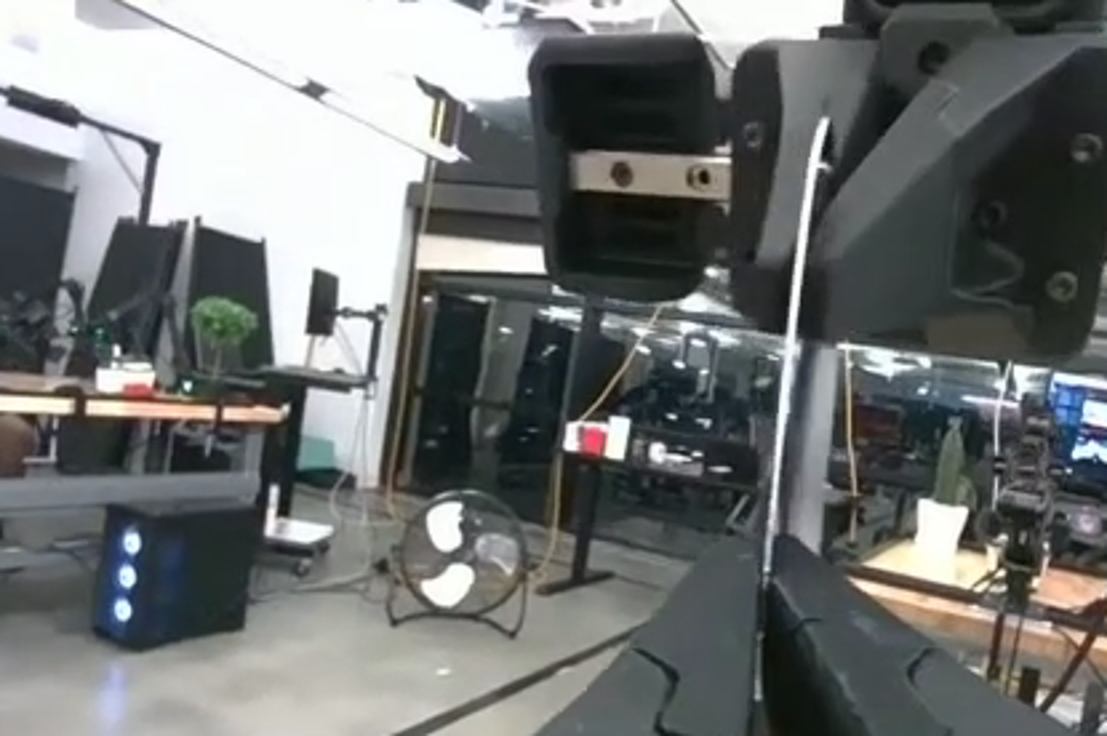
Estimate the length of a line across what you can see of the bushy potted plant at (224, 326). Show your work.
True size ≈ 32.3 cm
Opposite edges: (224, 297), (224, 372)
Size in pixels = 372 - 297 = 75 px
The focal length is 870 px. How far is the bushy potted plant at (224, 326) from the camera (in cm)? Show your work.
Distance from the camera = focal length · true size / size in pixels = 870 · 32.3 / 75 = 374.7 cm
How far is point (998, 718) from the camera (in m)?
0.06
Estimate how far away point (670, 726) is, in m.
0.06
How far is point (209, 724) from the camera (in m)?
2.93
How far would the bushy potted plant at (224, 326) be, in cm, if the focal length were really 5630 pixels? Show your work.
Distance from the camera = focal length · true size / size in pixels = 5630 · 32.3 / 75 = 2424.7 cm
